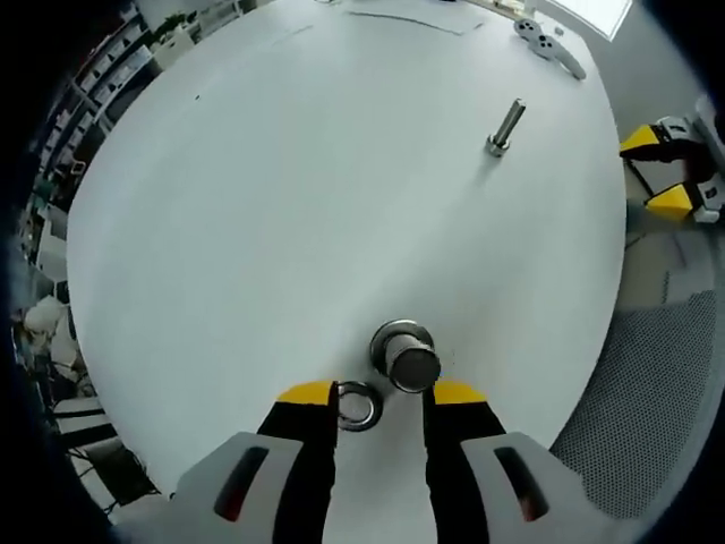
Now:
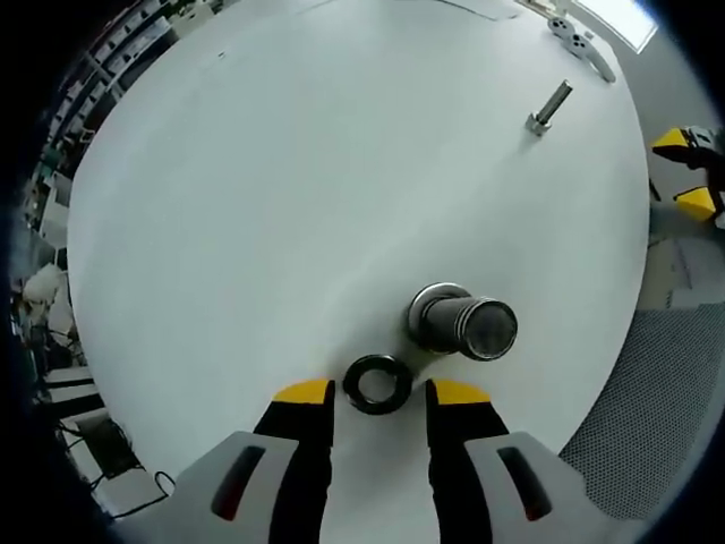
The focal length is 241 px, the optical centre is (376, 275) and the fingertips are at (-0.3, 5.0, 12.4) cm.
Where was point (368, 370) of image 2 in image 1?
[345, 394]
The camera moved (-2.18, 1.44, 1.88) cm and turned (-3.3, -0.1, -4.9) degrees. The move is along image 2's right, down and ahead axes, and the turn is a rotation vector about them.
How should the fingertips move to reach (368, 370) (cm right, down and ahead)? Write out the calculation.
Same point in image 1: (345, 394)
Lens distortion: too large to triangulate
Estimated depth ≈ 12.2 cm
Right of the camera ≈ -0.5 cm
Down from the camera ≈ 5.1 cm
Offset = (right, down, depth) − fingertips = (-0.5, 5.1, 12.2) − (-0.3, 5.0, 12.4) = (-0.2, 0.1, -0.2) cm
Between the fingers? yes
